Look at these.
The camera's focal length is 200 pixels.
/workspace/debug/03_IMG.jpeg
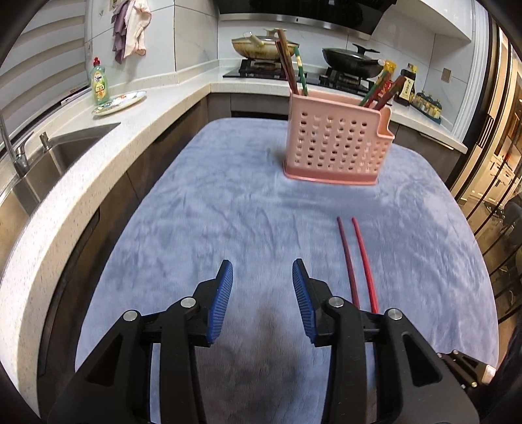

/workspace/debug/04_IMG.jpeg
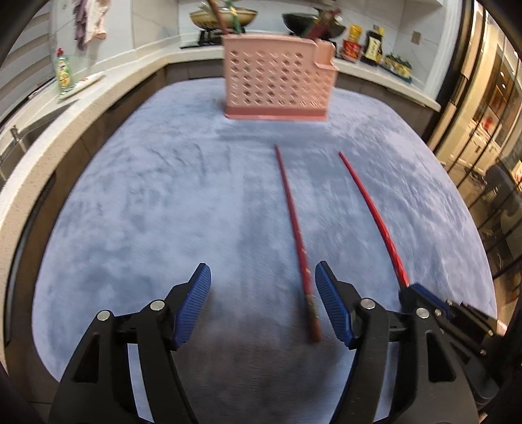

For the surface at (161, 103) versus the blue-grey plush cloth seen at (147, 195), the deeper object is the surface at (161, 103).
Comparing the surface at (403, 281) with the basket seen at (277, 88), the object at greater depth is the basket seen at (277, 88).
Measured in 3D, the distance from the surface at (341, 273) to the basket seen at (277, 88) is 275 millimetres.
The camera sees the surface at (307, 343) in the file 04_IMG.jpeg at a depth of 129 millimetres.
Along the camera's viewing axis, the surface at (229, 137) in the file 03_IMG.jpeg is 442 millimetres out.
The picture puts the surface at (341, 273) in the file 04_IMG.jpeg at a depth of 165 millimetres.
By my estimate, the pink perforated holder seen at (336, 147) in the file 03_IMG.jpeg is 289 millimetres from the camera.
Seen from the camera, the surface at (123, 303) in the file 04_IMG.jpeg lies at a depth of 132 millimetres.
